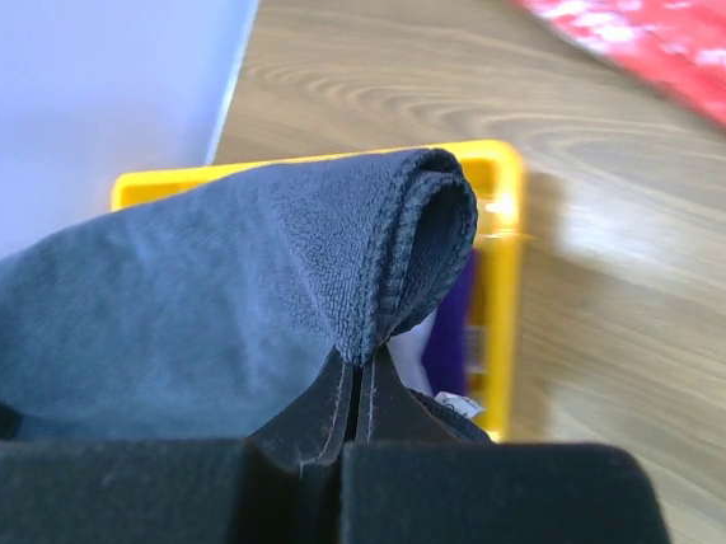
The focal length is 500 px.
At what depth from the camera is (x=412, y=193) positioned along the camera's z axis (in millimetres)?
128

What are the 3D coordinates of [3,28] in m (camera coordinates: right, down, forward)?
(-0.256, -0.173, 0.368)

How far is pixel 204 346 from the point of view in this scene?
20.8 centimetres

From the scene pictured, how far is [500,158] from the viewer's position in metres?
0.271

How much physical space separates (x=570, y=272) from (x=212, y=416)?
0.734ft

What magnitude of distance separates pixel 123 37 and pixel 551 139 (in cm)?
36.0

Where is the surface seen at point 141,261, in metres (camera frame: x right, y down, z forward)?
(-0.096, -0.005, 0.221)

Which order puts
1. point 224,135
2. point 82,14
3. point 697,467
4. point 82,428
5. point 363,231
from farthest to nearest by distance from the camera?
point 224,135 > point 82,14 > point 697,467 > point 82,428 > point 363,231

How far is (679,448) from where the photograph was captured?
27.1 cm

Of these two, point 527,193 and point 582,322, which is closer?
point 582,322

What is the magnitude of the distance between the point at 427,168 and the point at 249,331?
99mm

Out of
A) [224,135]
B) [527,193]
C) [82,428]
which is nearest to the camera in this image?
[82,428]

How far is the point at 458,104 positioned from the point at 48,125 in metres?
0.325

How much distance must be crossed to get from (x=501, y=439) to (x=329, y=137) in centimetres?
26.7

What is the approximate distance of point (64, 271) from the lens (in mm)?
237

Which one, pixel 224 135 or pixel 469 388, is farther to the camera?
pixel 224 135

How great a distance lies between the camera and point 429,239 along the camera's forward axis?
146mm

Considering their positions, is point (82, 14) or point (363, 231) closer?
point (363, 231)

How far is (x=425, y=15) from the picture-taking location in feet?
1.206

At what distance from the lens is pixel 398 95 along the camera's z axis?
37.7cm

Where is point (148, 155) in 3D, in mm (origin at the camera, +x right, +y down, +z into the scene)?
(-204, -110, 485)

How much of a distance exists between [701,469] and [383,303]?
25.5cm

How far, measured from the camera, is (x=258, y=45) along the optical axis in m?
0.457
